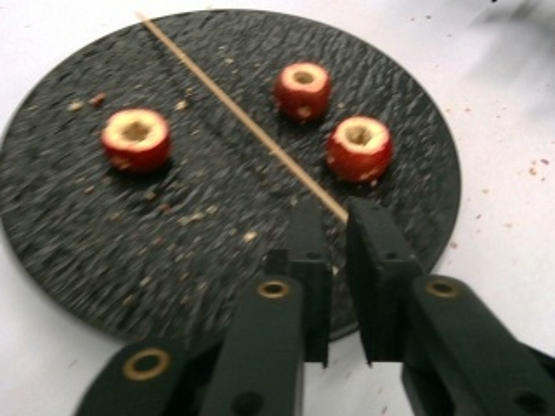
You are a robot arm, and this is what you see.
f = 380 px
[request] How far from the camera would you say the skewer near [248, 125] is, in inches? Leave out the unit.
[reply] 7.9
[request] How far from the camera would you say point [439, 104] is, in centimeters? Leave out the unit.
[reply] 23.4
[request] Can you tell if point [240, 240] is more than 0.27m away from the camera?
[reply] No.
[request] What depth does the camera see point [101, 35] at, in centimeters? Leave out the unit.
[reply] 25.1
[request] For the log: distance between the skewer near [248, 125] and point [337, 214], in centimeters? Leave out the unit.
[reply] 6.9
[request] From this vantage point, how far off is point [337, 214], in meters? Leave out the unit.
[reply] 0.170
